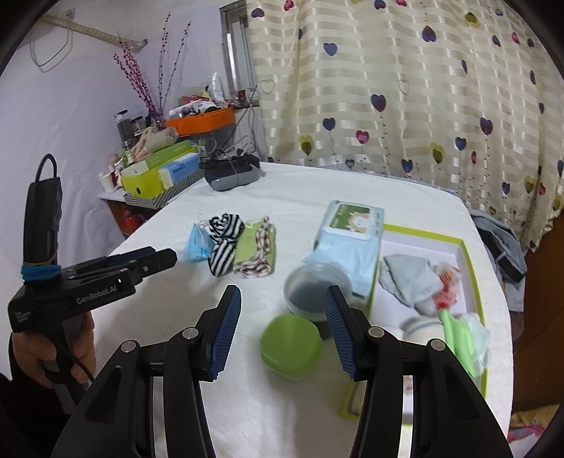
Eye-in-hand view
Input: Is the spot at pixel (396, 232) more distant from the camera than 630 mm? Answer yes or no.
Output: No.
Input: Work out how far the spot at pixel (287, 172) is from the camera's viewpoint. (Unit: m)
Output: Roughly 0.601 m.
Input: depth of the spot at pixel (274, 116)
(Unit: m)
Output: Roughly 0.642 m.
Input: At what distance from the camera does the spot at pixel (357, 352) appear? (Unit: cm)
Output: Roughly 6.6 cm.
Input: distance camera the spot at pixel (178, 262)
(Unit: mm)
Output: Roughly 352 mm.
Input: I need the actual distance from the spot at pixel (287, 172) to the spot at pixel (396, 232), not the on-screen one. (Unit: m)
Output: Roughly 0.376 m.
